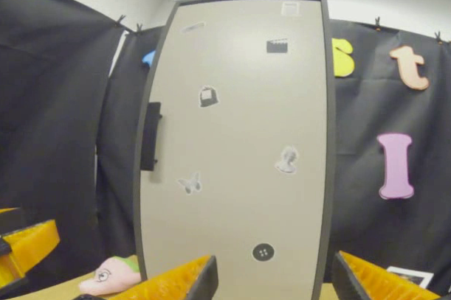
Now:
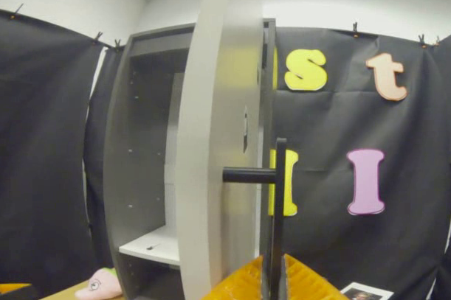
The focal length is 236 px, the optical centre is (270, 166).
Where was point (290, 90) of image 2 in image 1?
hidden
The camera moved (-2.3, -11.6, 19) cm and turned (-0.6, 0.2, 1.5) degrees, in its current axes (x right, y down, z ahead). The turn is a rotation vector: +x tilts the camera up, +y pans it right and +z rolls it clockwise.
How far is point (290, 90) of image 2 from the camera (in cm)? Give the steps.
Match in image 1: hidden, so can't triangulate
Estimated depth ≈ 94.8 cm
